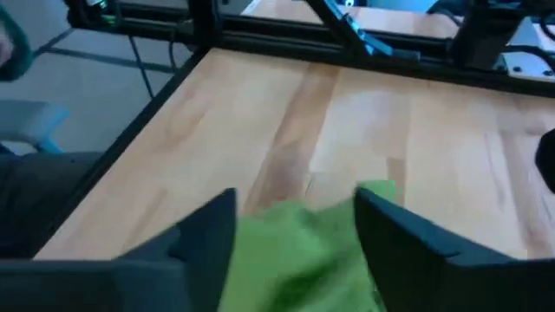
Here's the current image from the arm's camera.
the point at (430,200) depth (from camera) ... 0.26 m
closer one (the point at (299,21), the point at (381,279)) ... the point at (381,279)
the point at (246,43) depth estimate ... 0.43 m
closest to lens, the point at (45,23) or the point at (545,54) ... the point at (545,54)
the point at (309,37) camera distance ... 0.43 m
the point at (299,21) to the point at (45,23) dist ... 2.89 m
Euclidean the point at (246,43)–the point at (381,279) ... 0.41 m
